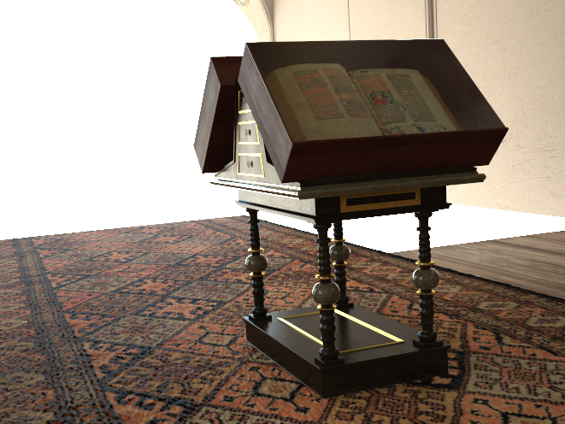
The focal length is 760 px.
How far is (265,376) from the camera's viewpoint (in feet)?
14.9

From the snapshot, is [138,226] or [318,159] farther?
[138,226]

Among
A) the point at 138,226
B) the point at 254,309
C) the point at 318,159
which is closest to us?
the point at 318,159

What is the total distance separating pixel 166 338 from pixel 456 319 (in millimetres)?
2157

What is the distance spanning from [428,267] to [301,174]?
105 centimetres

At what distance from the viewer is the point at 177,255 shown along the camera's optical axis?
9.41m

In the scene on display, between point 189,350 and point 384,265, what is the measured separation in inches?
126

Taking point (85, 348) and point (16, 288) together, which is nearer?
point (85, 348)

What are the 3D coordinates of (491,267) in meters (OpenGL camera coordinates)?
(2.09, -0.55, -7.60)

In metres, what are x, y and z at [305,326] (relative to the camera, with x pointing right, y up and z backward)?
(0.15, -0.75, -4.98)

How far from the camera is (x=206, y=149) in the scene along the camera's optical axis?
5.06m

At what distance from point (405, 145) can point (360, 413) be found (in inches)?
54.8

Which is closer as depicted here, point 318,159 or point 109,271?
point 318,159

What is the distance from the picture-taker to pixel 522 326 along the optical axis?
5.31 m

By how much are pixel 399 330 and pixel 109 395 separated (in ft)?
5.93

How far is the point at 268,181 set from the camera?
4.27 m

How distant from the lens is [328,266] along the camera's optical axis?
4115 mm

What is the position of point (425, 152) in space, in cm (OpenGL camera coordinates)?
(75, 31, -398)

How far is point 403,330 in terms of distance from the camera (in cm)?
474

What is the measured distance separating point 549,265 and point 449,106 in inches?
157

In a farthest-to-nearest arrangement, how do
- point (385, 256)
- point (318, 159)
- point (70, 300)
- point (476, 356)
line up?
point (385, 256) → point (70, 300) → point (476, 356) → point (318, 159)

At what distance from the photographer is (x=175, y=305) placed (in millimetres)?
6618

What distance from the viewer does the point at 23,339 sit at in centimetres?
575
